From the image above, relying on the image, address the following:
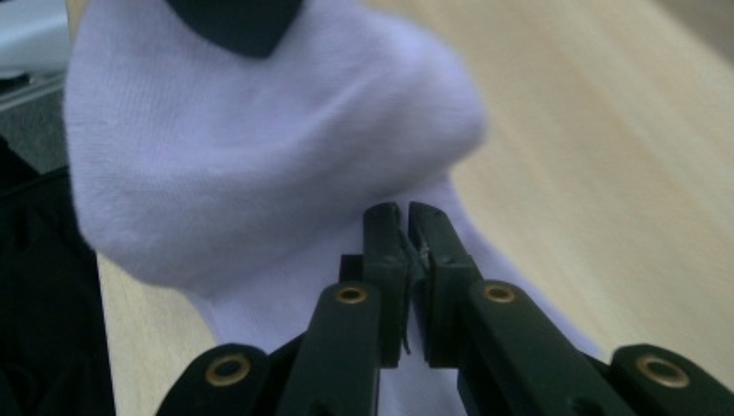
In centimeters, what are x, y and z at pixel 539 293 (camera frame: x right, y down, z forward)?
(5.2, 2.6, 11.3)

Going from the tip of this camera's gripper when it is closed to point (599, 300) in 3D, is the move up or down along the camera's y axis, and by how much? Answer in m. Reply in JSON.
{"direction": "down", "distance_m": 0.021}

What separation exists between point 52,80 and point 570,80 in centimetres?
126.8

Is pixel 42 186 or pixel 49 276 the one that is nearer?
pixel 49 276

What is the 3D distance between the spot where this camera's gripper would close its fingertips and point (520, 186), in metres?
0.048

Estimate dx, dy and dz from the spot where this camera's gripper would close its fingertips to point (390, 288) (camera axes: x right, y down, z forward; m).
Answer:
(-0.004, 0.008, -0.043)

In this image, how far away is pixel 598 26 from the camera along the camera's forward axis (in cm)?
15.3

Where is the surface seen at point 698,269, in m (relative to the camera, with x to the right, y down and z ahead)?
(0.100, 0.019, 0.113)

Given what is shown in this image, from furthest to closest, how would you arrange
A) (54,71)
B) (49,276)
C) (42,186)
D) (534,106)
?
1. (54,71)
2. (42,186)
3. (49,276)
4. (534,106)

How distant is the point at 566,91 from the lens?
142mm

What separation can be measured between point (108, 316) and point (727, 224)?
0.650 ft

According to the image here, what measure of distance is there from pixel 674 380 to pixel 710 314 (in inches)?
3.31

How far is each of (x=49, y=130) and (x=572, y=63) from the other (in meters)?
1.163

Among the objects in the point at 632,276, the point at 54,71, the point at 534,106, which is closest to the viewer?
the point at 632,276

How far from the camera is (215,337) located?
0.358ft

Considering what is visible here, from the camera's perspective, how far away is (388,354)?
71 mm

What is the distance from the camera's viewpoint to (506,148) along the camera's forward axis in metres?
0.134

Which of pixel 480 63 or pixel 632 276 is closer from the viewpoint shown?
pixel 632 276

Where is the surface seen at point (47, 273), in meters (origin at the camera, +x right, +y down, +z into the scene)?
(-0.197, 0.040, 0.231)

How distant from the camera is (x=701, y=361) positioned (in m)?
0.103

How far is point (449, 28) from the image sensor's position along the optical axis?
0.518ft

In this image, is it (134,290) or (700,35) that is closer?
(134,290)

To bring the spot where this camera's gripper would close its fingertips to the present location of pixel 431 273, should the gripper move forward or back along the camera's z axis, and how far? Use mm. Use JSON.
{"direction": "back", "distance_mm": 43}

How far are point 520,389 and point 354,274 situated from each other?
0.039 metres

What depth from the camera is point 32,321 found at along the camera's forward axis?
8.60 inches

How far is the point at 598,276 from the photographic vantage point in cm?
11.4

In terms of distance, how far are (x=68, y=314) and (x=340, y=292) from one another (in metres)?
0.235
